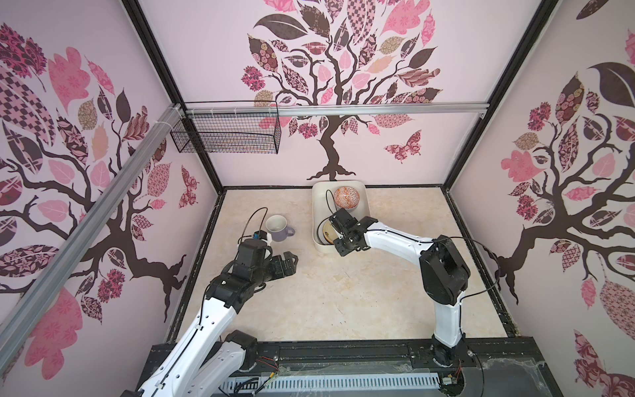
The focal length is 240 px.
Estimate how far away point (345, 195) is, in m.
1.13
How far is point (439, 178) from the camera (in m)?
1.28
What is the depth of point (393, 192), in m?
1.22
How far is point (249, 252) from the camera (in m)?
0.56
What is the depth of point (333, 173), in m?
1.22
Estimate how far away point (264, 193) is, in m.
1.22
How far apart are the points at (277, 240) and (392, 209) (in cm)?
55.5
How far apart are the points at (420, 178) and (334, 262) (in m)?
0.69
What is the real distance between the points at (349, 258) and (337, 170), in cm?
46.4
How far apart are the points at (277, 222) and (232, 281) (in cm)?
48.6
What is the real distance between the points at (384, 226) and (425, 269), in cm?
16.6
